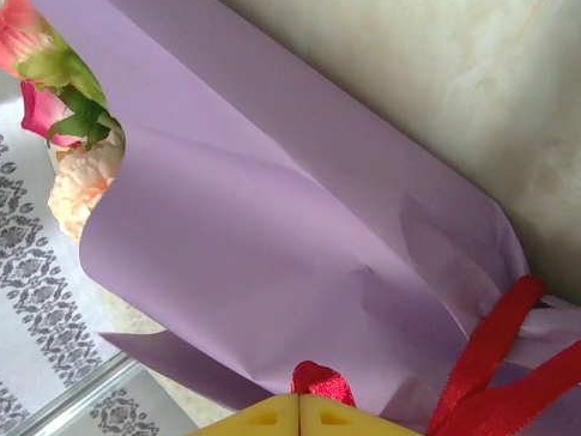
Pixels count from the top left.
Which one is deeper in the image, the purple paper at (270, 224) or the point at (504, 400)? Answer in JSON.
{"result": "purple paper at (270, 224)"}
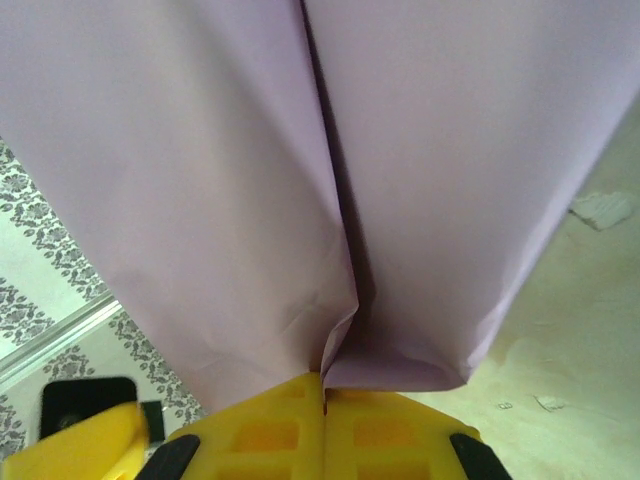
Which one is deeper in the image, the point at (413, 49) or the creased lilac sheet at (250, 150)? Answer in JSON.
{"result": "creased lilac sheet at (250, 150)"}
